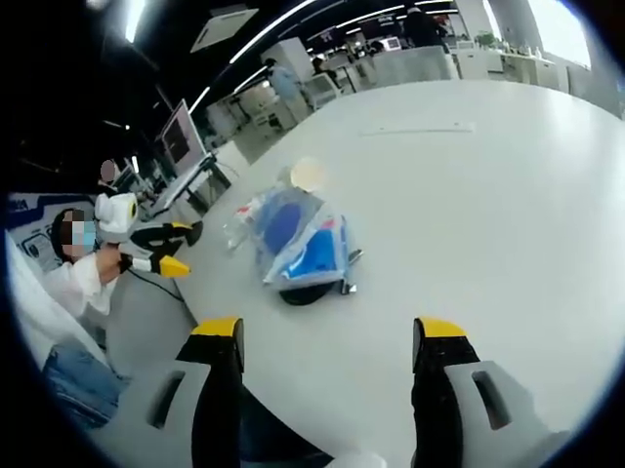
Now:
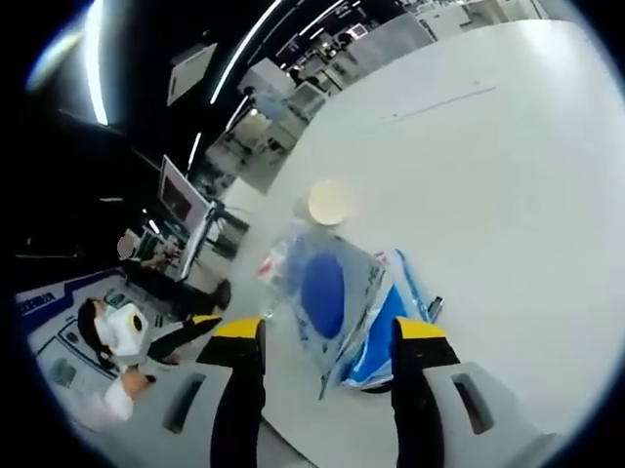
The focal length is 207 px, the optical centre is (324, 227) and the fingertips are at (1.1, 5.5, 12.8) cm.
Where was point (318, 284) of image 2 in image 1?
[281, 221]
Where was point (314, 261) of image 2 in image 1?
[283, 208]
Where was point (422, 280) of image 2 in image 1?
[354, 238]
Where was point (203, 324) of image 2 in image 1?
[179, 229]
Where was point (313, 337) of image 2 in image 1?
[265, 260]
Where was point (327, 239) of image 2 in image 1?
[297, 194]
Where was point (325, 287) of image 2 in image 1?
[285, 223]
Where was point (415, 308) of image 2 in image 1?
[340, 247]
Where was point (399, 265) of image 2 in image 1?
[339, 223]
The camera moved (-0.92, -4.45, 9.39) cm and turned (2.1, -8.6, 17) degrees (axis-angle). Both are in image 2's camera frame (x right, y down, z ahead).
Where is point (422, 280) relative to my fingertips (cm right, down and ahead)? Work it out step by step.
In image 1: (354, 238)
Lens distortion: too large to triangulate
Depth ≈ 17.8 cm
Right of the camera ≈ 9.4 cm
Down from the camera ≈ 5.1 cm
From the fingertips = (right, down, depth) − fingertips = (9.4, 5.1, 17.8) − (1.1, 5.5, 12.8) = (8.3, -0.4, 5.0) cm
Between the fingers? no
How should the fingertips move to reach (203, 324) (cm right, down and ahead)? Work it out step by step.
In image 1: (179, 229)
Lens distortion: too large to triangulate
Depth ≈ 25.9 cm
Right of the camera ≈ -19.2 cm
Down from the camera ≈ 15.3 cm
From the fingertips = (right, down, depth) − fingertips = (-19.2, 15.3, 25.9) − (1.1, 5.5, 12.8) = (-20.3, 9.8, 13.1) cm
Between the fingers? no
